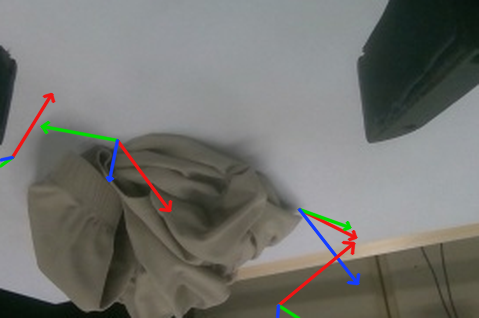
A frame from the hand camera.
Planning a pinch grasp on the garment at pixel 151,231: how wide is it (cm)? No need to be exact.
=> 15
